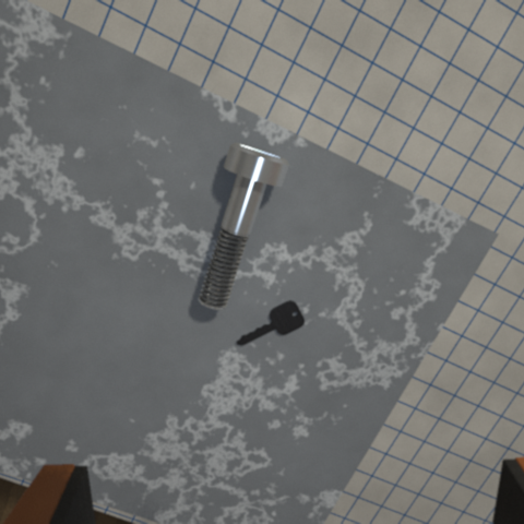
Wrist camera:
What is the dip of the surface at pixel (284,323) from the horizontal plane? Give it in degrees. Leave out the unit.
0
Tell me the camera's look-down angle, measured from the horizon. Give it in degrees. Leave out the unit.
72
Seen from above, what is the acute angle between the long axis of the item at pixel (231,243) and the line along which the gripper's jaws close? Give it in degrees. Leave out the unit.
71
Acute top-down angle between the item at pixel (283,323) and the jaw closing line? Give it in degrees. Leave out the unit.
26
